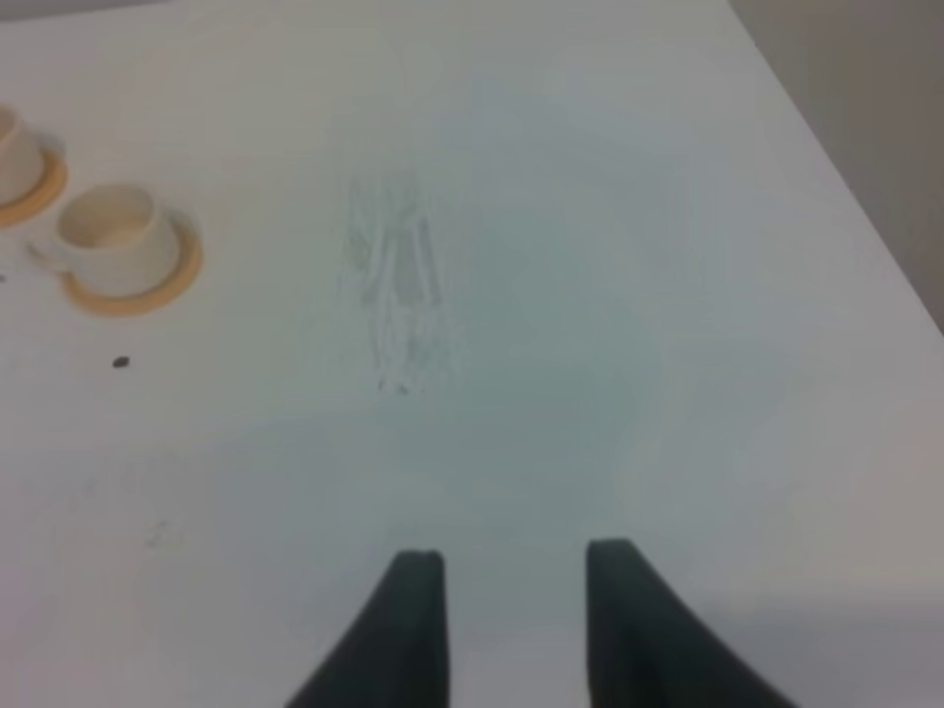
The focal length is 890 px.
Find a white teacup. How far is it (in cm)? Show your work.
Position in the image: (136, 239)
Opposite edges: (70, 202), (154, 287)
Size in the image = sqrt((154 - 70)^2 + (287 - 202)^2) = 120 px
Physical size: about 6.0 cm
Distance from the camera = focal length * physical size / size in the image = 890 * 6.0 / 120 = 44.5 cm
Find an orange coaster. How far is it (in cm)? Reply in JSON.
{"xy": [50, 185], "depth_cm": 53.2}
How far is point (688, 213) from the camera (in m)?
0.510
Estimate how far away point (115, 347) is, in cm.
45.9
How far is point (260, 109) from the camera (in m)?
0.583
